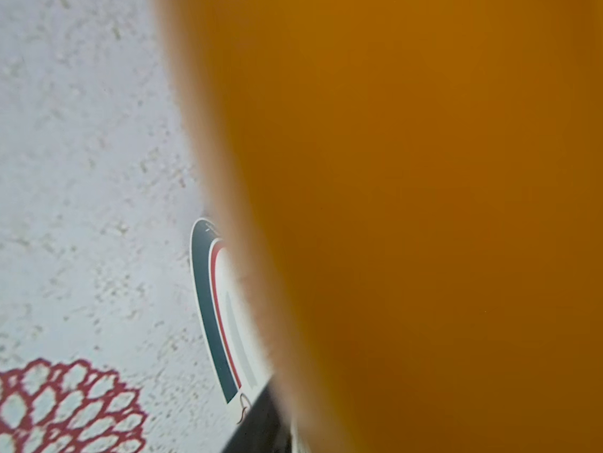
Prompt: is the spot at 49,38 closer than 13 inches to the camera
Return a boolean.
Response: true

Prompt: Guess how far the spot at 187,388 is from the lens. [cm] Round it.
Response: 38 centimetres

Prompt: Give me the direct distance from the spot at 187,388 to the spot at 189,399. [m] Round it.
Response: 0.01 metres

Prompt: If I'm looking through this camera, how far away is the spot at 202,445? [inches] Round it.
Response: 16 inches

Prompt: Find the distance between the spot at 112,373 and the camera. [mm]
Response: 339 millimetres

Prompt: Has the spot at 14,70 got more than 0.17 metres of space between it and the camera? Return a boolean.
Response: true

